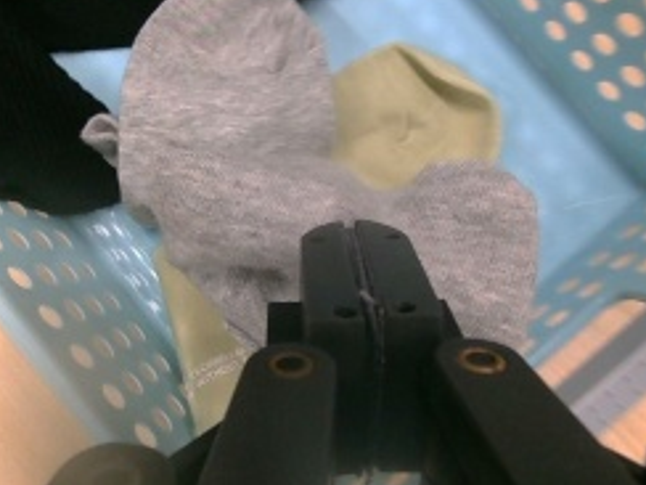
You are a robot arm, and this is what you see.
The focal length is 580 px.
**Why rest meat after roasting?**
So it keeps more of its juices.

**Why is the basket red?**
It isn't red; it's blue.

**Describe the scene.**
A dark gripper reaches into a blue basket with round holes in its sides. Inside are grey and yellowish-green fabric items that look like socks, with a black ribbed fabric item at the upper left. Part of a light wood-coloured surface shows outside the basket.

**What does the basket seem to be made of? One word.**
Plastic

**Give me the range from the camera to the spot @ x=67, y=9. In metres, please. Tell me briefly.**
0.234 m from the camera.

